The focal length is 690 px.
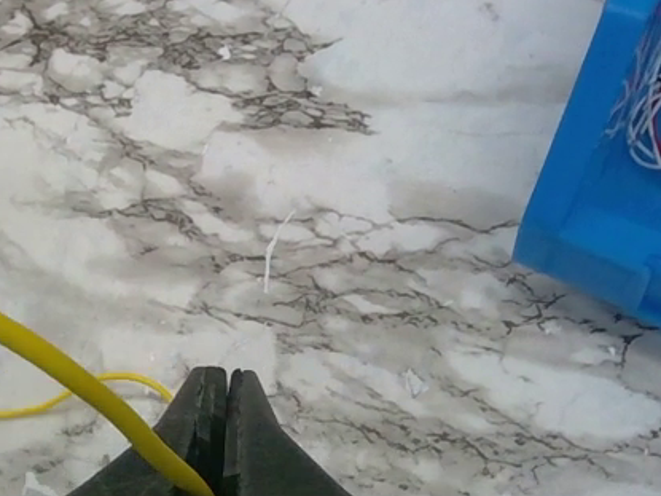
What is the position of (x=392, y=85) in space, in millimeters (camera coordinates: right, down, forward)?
(27, -74, 330)

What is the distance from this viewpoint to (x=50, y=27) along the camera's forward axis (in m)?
0.379

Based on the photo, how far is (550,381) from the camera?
26.1 centimetres

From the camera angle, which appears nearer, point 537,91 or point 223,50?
point 537,91

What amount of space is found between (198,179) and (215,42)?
0.267 ft

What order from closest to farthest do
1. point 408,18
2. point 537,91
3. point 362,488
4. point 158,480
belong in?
point 158,480 → point 362,488 → point 537,91 → point 408,18

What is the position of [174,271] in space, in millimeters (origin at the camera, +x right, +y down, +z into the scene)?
(-70, 11, 301)

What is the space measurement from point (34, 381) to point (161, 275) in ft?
0.238

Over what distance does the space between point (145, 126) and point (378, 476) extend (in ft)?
0.656

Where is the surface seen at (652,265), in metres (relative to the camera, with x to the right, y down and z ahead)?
(0.096, 0.006, 0.220)

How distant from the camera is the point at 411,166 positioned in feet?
1.014

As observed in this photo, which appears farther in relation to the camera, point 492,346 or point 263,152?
point 263,152

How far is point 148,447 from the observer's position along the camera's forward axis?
8.8cm

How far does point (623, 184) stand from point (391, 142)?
95mm

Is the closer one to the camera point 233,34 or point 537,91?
point 537,91

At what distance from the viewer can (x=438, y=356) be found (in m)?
0.270

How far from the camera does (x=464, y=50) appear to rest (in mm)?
333

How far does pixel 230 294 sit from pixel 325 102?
10.3 cm

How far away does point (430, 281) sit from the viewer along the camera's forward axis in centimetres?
28.4

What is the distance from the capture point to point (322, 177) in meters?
0.312

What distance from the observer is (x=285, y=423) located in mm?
265

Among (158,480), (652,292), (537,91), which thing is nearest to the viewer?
(158,480)

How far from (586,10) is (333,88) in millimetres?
118
